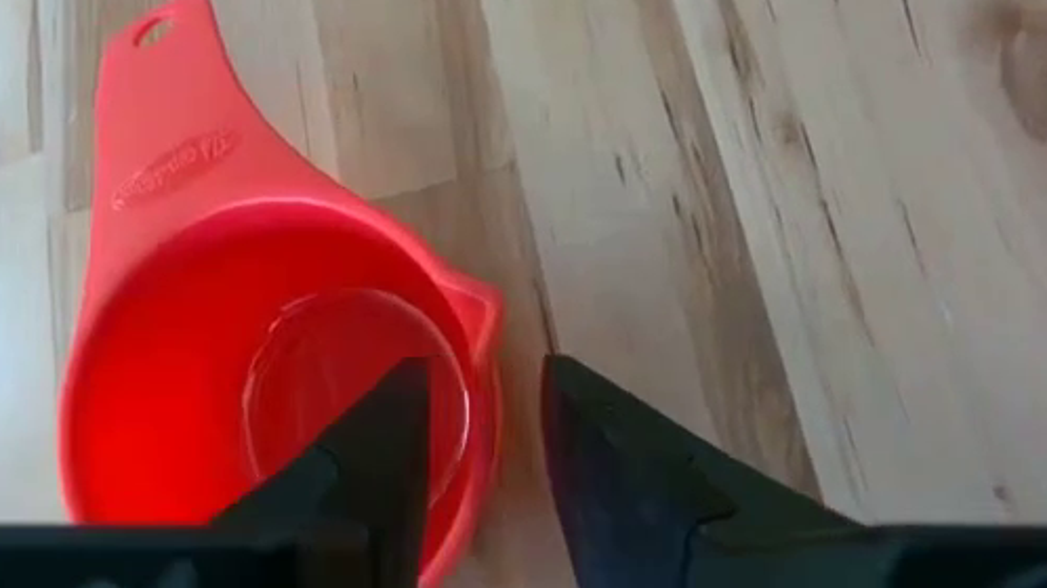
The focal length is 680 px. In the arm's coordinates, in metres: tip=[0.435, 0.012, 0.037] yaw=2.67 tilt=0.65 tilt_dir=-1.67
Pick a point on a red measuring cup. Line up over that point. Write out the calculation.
Red measuring cup: at (259, 391)
Spot straight below the gripper: (531, 403)
Offset right in the image ≈ -0.055 m
Offset up in the image ≈ 0.002 m
Image right, in the arm's axes = (cos(yaw), sin(yaw)) = (cos(2.67), sin(2.67)) = (-0.891, 0.454)
Image up, in the arm's axes = (-sin(yaw), cos(yaw)) = (-0.454, -0.891)
Move = offset right × image right + offset up × image up = -0.055 × (-0.891, 0.454) + 0.002 × (-0.454, -0.891) = (0.048, -0.027) m
Goal = tip + move = (0.435, 0.012) + (0.048, -0.027) = (0.483, -0.015) m
Distance to move = √(0.048² + (-0.027)²) = 0.055 m
Already lined up (within 0.02 m)? 0.055 ≥ 0.02, so no
